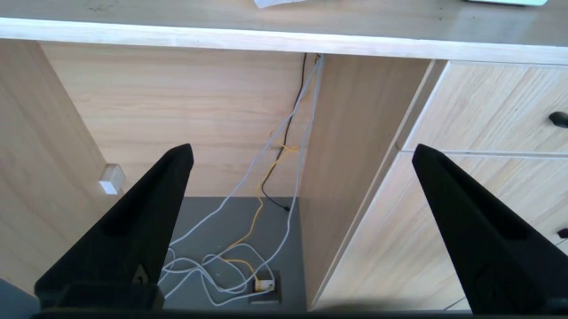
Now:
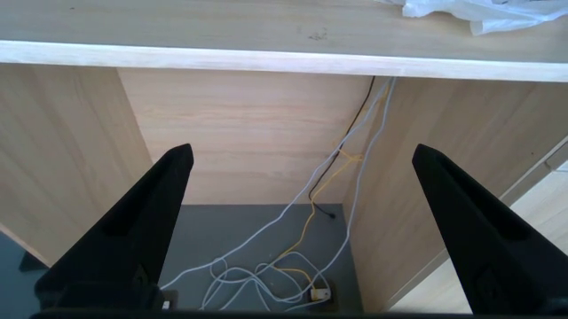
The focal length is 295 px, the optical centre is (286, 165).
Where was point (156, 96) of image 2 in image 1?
[92, 84]
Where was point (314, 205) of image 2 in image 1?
[267, 198]
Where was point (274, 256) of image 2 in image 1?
[223, 247]
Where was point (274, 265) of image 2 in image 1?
[222, 256]
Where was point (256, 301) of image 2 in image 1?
[199, 291]
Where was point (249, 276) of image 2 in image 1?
[195, 266]
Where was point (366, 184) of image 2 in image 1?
[309, 176]
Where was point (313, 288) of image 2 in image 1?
[257, 279]
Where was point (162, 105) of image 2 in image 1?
[99, 93]
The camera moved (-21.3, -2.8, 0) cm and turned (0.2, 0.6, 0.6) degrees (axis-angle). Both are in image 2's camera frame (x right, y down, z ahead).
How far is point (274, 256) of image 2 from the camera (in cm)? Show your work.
Match in image 1: (223, 247)
Lens distortion: small
With the camera's turn undone = (223, 247) rotated by (-0.2, -0.6, -0.6) degrees = (221, 249)
Disparity in x = 221 - 274 = -53 px
Pixels from centre = 221 - 286 = -65 px
Depth = (focal length × move right - pixels from centre × move ahead) / disparity = (295 × (-21.3) - (-65) × 0) / (-53) = (-6283.5 - 0) / (-53) = -6283.5 / (-53) = 118.6 cm
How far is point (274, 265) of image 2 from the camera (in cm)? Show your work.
Match in image 1: (222, 256)
Lens distortion: small
With the camera's turn undone = (222, 256) rotated by (-0.2, -0.6, -0.6) degrees = (220, 258)
Disparity in x = 220 - 274 = -54 px
Pixels from centre = 220 - 286 = -66 px
Depth = (focal length × move right - pixels from centre × move ahead) / disparity = (295 × (-21.3) - (-66) × 0) / (-54) = (-6283.5 - 0) / (-54) = -6283.5 / (-54) = 116.4 cm
